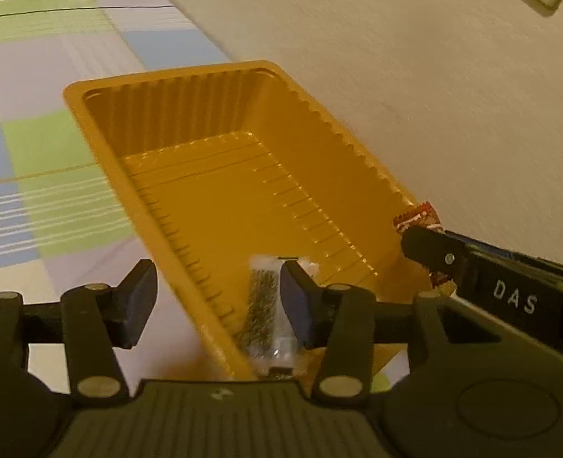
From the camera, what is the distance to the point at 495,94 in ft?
0.934

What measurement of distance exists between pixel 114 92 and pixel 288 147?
0.169m

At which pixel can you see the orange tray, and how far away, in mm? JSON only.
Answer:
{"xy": [99, 101], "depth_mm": 272}

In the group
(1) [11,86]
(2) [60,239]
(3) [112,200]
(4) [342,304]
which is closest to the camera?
(4) [342,304]

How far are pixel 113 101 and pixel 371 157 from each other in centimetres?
21.2

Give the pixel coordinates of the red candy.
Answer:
(417,217)

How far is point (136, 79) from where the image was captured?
0.288 metres

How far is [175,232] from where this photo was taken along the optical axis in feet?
0.975

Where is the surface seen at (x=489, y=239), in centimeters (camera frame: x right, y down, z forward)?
(18.2, 1.5, 32.8)

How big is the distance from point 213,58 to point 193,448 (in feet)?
1.602

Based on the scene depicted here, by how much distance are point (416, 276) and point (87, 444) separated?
0.982ft

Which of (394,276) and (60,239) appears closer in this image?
(60,239)

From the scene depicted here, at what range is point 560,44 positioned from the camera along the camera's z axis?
0.231 meters

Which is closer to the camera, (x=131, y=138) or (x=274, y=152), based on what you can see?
(x=131, y=138)

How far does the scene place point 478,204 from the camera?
0.327 metres

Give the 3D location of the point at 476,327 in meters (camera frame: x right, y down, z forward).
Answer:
(0.045, 0.023, 0.085)

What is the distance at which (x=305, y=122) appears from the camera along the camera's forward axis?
36.5 cm

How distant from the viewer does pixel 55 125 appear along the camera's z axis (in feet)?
1.025

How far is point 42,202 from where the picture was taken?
265 millimetres
